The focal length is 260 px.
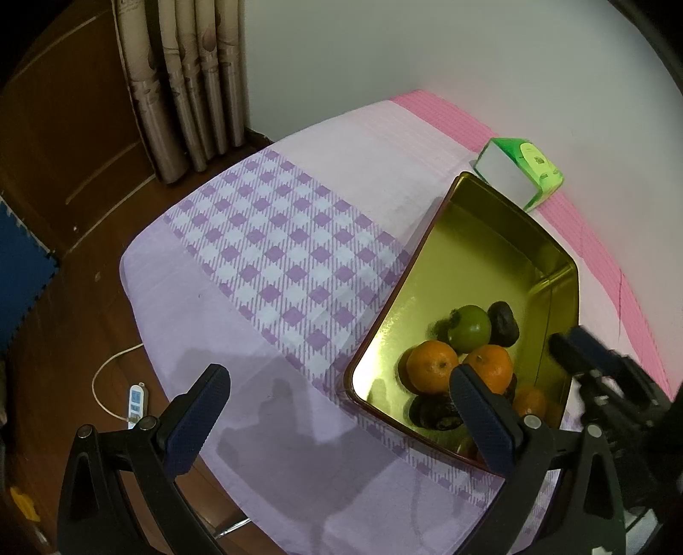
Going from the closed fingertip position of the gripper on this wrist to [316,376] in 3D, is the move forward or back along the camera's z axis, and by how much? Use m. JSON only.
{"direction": "forward", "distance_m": 0.045}

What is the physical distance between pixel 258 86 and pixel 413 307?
96.7 centimetres

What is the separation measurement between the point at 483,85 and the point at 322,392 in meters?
0.560

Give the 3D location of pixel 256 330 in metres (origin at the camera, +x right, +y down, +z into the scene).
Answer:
(-0.060, 0.029, 0.181)

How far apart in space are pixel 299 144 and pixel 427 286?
211 millimetres

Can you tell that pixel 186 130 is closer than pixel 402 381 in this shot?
No

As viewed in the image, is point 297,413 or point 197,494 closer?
point 297,413

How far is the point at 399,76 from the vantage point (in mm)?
429

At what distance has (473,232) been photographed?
0.828 ft

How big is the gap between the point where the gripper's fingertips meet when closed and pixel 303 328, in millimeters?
63

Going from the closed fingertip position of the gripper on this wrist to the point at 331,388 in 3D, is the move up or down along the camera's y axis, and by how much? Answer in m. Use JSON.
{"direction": "down", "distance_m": 0.033}

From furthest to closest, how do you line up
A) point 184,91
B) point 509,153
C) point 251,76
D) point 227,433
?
point 251,76, point 184,91, point 509,153, point 227,433

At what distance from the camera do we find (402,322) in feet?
0.657

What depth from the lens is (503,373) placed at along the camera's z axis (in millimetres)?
142

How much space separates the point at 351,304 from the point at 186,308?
0.421ft

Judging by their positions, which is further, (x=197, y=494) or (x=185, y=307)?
(x=197, y=494)

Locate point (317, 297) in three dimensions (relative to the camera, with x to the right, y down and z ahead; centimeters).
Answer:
(-1.7, 0.6, 19.9)

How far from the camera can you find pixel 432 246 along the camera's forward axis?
0.234 m

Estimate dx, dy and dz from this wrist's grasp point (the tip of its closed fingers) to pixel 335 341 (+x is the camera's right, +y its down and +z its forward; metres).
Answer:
(-0.003, 0.002, 0.057)

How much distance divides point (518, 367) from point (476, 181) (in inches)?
7.32

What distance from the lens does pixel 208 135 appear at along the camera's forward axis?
2.618ft

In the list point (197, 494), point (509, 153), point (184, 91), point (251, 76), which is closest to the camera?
point (509, 153)

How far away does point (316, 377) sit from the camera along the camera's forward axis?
0.175m

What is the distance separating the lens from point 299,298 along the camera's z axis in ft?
0.647

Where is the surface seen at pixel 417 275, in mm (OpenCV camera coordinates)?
(66, -12, 219)

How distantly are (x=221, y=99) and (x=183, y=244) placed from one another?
889 millimetres

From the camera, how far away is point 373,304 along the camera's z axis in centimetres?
20.4
